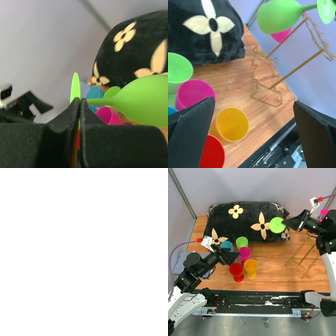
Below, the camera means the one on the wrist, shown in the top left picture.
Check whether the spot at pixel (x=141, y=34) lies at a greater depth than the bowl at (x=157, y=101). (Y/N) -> Y.
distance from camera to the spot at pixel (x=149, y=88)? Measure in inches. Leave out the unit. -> 6.8
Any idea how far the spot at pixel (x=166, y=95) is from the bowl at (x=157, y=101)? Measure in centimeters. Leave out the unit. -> 1.3
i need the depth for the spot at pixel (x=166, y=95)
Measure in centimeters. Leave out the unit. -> 16.5
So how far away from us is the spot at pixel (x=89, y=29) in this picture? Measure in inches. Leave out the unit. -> 36.4
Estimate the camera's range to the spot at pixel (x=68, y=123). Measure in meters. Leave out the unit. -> 0.079
